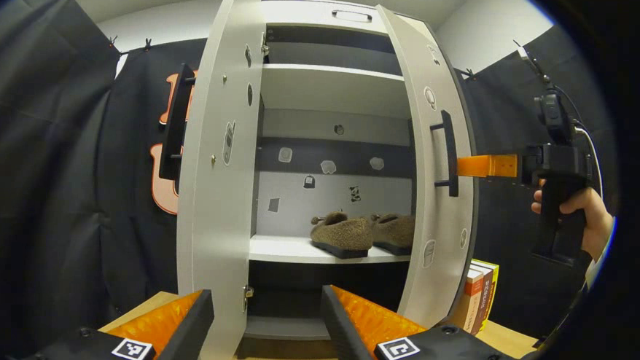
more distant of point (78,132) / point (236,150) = point (78,132)
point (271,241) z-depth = 582 mm
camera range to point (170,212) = 827 mm
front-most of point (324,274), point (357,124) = point (324,274)
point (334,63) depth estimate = 735 mm
